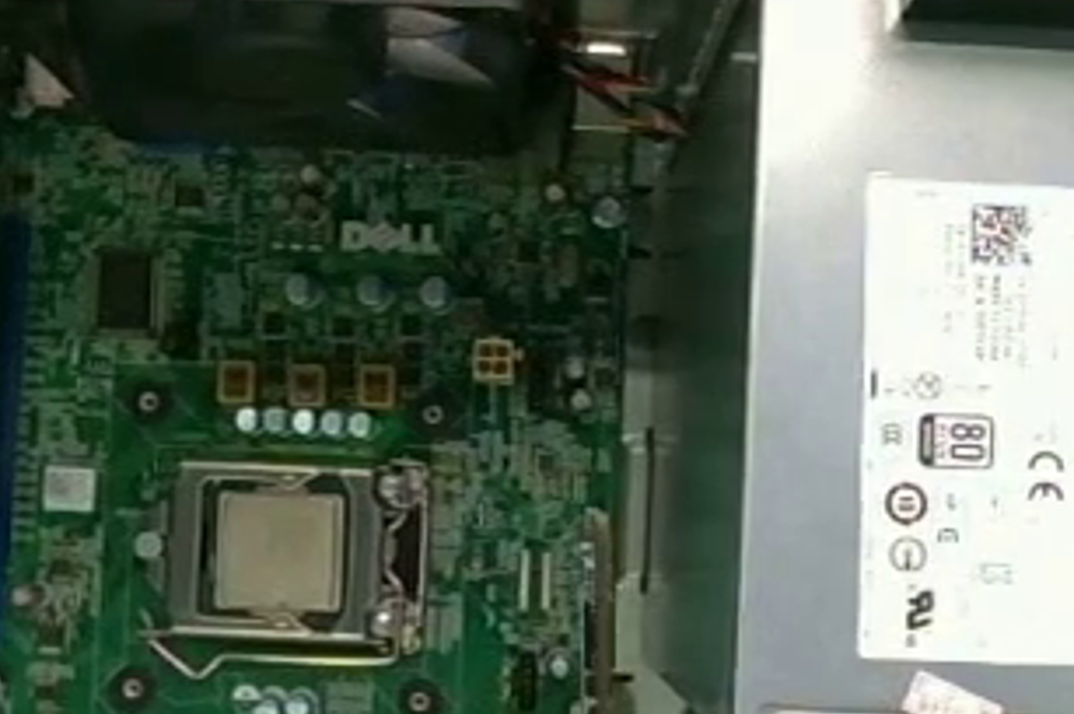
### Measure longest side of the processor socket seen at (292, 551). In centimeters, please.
6.5 cm

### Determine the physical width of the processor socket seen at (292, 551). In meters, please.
0.046 m

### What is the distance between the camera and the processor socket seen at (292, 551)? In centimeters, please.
35.8 cm

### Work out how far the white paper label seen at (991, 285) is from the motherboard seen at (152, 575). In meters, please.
0.224 m

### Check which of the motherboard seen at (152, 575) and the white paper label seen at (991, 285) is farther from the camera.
The motherboard

